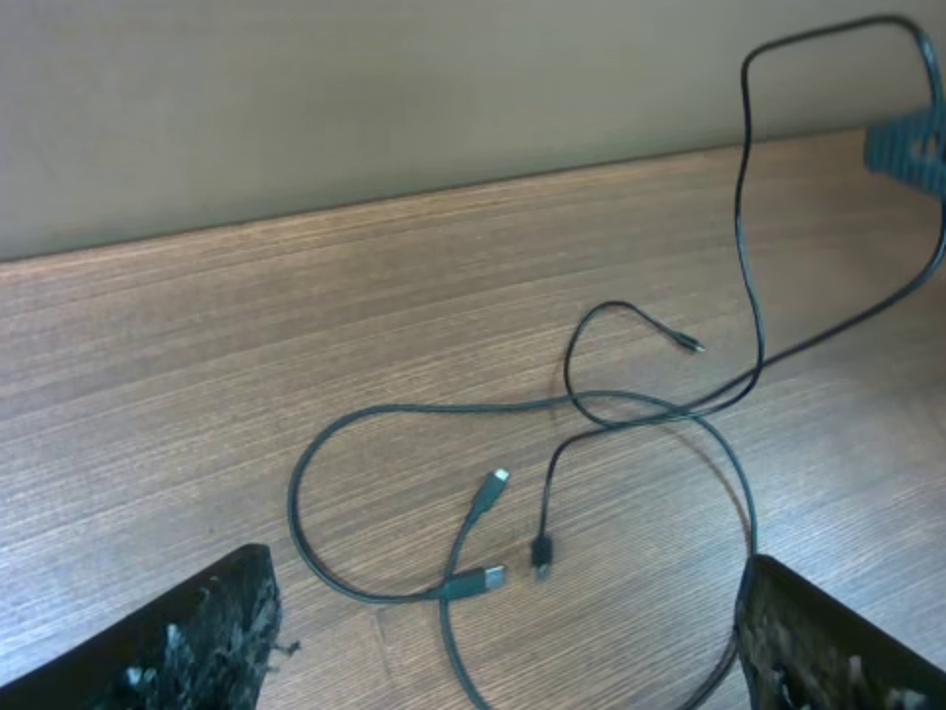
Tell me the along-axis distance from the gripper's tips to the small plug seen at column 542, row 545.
Roughly 243 millimetres.
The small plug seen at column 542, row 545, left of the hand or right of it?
Right.
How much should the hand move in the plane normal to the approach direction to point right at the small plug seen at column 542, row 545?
Right: 18 millimetres and down: 216 millimetres.
